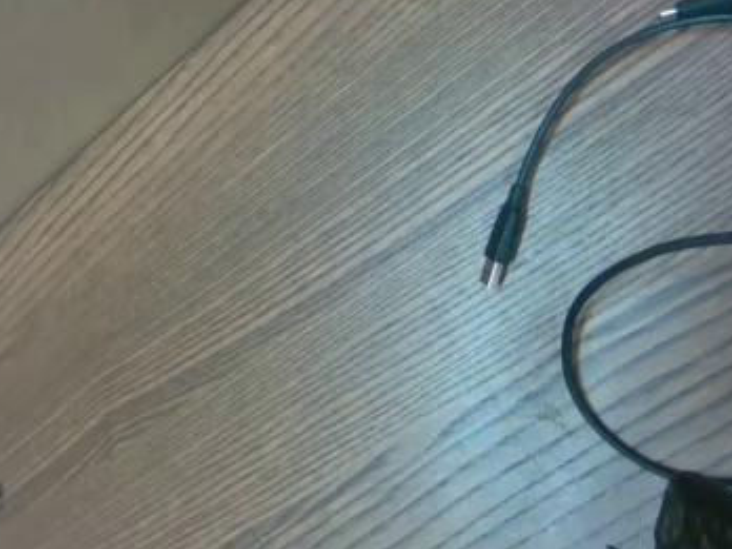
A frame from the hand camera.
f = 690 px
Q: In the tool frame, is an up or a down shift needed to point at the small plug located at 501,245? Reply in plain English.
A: For pointing at the small plug located at 501,245, the required vertical shift in the gripper's frame is down.
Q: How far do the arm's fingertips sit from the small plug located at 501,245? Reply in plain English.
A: From the end effector fingertips to the small plug located at 501,245 it is 25.0 cm.
